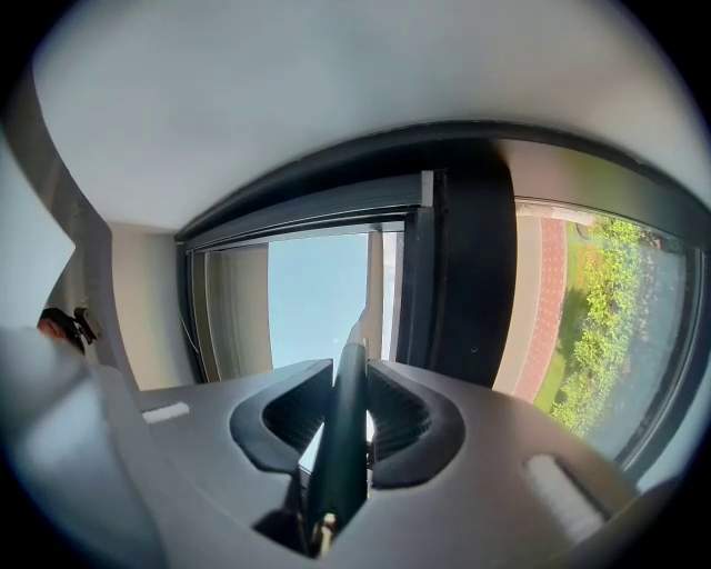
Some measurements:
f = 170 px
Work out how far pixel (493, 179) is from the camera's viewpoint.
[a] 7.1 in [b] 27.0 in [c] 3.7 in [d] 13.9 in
c
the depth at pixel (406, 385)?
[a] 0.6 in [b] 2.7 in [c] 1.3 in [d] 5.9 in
b
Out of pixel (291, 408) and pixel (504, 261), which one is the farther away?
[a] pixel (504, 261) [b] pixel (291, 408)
a
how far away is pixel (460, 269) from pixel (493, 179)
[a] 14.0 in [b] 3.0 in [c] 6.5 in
b
